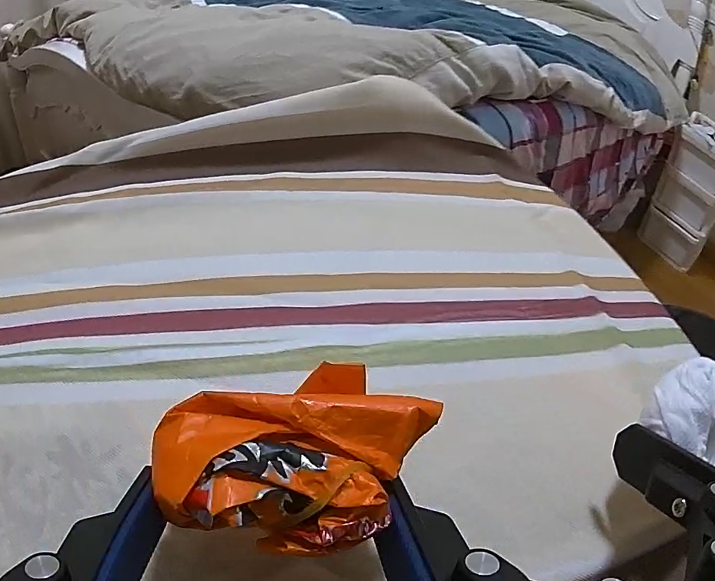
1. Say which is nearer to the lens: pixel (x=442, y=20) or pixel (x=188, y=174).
pixel (x=188, y=174)
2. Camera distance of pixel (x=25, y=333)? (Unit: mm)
162
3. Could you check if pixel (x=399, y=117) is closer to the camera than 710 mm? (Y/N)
Y
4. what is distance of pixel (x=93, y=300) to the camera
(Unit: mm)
181
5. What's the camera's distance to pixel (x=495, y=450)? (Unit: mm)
152
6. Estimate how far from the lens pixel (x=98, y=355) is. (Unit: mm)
159
